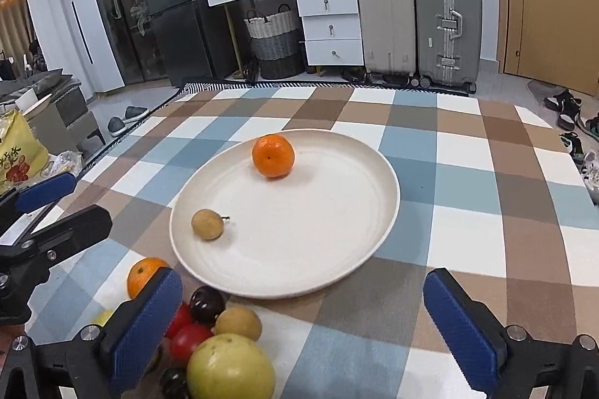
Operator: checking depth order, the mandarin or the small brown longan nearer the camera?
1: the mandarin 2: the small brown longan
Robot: 2
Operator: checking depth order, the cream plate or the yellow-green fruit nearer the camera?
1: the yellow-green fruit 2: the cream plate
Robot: 1
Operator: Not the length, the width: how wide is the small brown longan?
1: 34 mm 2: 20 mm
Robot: 1
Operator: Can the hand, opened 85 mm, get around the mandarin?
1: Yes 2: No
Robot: 1
